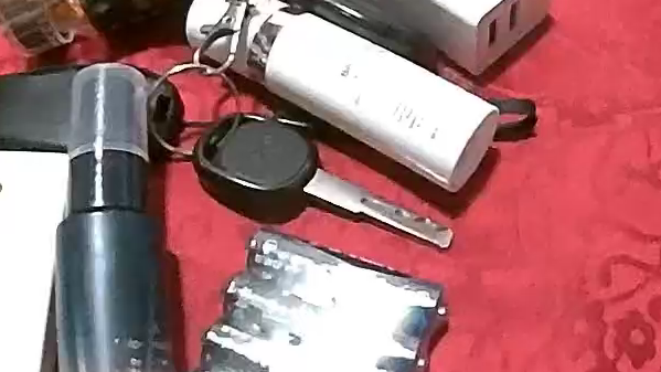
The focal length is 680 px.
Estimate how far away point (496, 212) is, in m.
0.166
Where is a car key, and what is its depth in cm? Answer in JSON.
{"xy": [264, 170], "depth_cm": 16.9}
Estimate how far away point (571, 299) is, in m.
0.153
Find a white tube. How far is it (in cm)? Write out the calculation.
Location: (363, 87)
Endpoints: (318, 119), (362, 34)
Apparent size = √((362 - 318)² + (119 - 34)²) = 96 px
True size ≈ 2.5 cm
Distance from the camera = focal length × true size / apparent size = 680 × 2.5 / 96 = 17.7 cm
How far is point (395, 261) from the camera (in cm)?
16.3
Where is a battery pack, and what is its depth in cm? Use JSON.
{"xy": [319, 363], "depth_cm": 14.5}
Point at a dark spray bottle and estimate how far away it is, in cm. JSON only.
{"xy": [115, 253], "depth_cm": 14.7}
